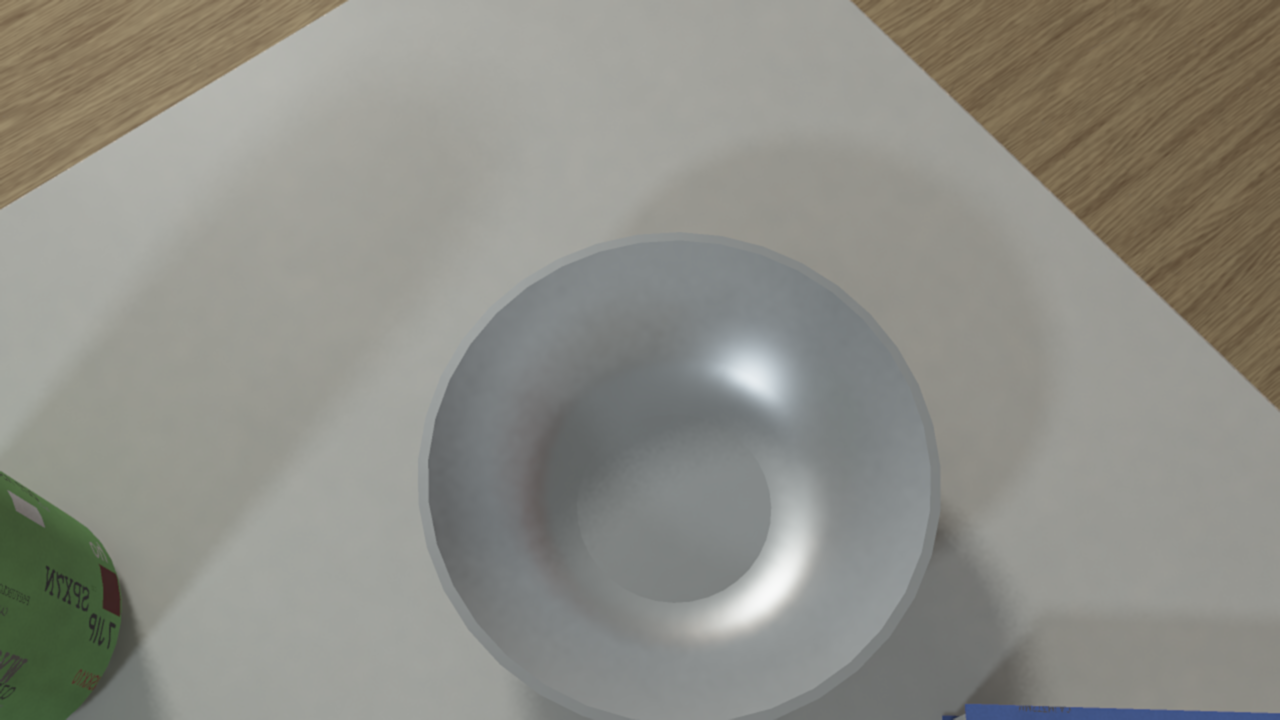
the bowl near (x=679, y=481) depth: 41.8 cm
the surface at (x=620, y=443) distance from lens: 42.3 cm
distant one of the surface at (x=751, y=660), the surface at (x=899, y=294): the surface at (x=899, y=294)
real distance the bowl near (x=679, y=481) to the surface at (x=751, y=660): 6.6 cm
